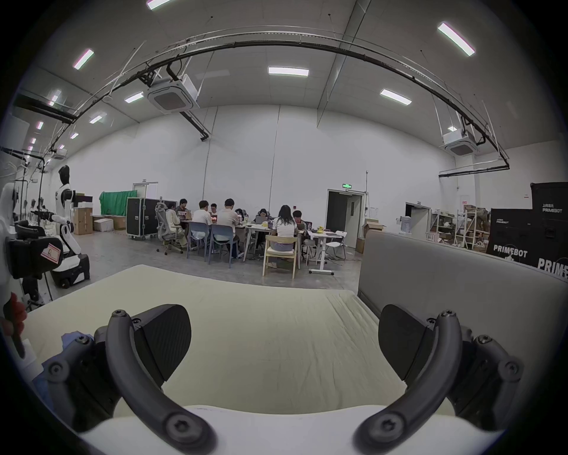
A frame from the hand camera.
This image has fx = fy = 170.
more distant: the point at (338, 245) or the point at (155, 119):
The point at (155, 119)
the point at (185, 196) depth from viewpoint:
591 centimeters
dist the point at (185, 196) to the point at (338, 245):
586 centimeters
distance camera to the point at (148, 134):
559 centimeters
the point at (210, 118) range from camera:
567 centimeters
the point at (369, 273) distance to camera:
107 centimeters
